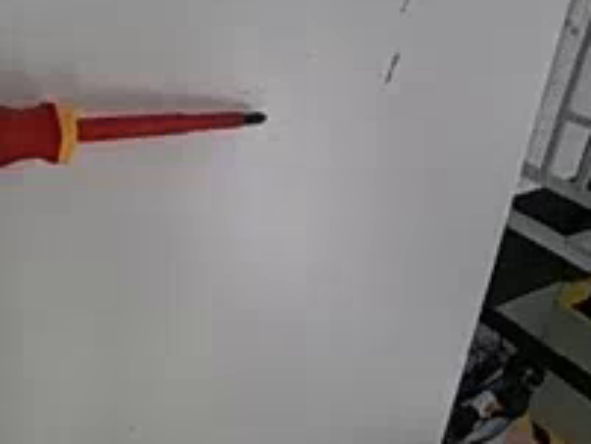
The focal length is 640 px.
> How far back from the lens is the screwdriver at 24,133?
Its depth is about 219mm.
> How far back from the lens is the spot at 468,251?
Its depth is about 489mm.
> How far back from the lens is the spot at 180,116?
Its depth is about 273mm.
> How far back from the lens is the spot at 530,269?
Its depth is about 2299mm.
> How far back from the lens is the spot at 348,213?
Its depth is about 388mm.
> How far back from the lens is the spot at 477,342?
Its depth is about 2291mm.
